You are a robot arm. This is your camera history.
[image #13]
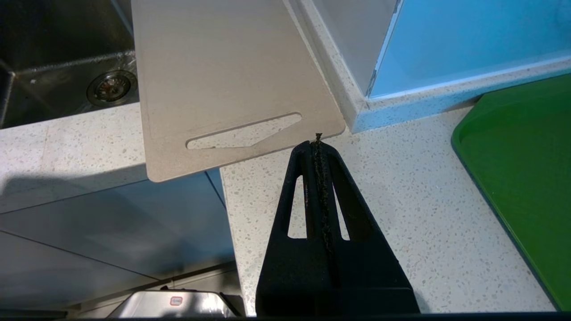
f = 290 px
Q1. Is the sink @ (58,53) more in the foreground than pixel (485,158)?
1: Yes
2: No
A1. 2

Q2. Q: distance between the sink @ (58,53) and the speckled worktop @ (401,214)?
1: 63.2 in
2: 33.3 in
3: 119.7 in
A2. 2

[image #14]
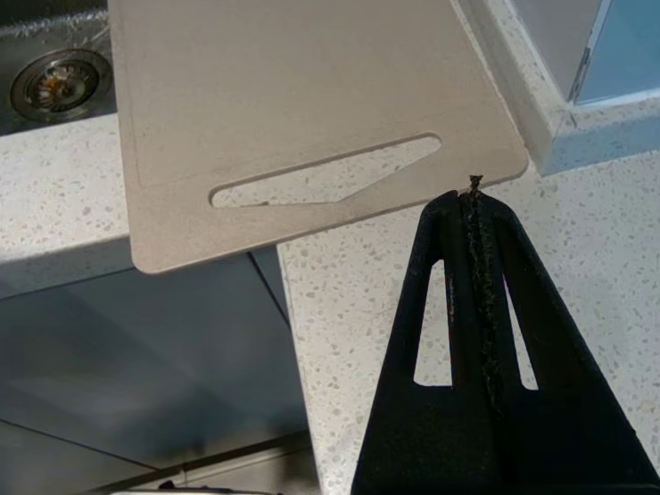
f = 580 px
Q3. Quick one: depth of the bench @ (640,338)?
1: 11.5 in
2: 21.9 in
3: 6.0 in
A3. 1

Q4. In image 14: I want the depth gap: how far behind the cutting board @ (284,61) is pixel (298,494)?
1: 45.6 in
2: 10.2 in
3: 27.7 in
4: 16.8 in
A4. 3

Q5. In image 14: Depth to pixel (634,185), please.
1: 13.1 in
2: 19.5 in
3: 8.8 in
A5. 1

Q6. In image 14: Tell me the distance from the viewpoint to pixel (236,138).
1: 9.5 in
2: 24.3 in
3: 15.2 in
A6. 3

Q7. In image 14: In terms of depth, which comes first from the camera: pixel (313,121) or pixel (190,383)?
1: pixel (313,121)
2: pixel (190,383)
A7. 1

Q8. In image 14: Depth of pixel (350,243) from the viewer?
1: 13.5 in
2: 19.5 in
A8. 1

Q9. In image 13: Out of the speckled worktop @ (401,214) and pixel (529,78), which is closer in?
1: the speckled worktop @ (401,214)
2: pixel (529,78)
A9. 1

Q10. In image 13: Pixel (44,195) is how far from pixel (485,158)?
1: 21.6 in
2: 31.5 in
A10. 1

